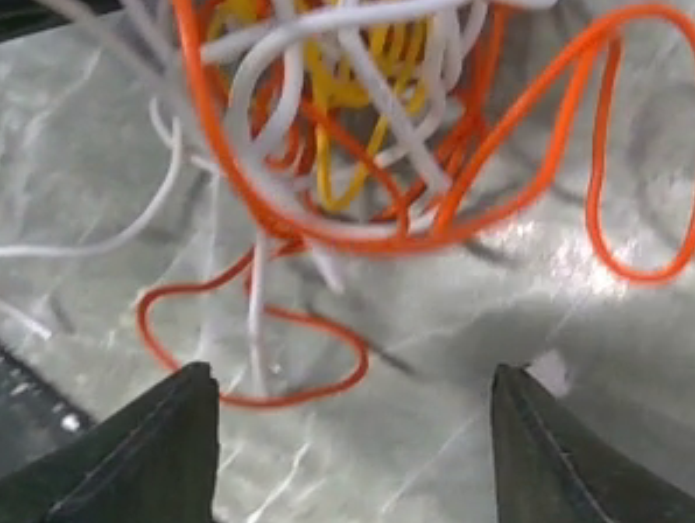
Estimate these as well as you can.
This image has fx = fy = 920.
> Estimate the camera's range to the spot at pixel column 528, row 134.
a: 16.1cm b: 4.1cm c: 8.1cm
a
> Between the spot at pixel column 413, row 384 and the spot at pixel column 493, row 419, how far is it?
a: 0.8cm b: 2.8cm c: 1.5cm
b
> distance camera the spot at pixel column 197, row 309
a: 14.4cm b: 21.6cm
b
> Camera-to-spot at pixel column 413, row 353 range?
a: 27.4cm b: 18.0cm c: 41.6cm
b
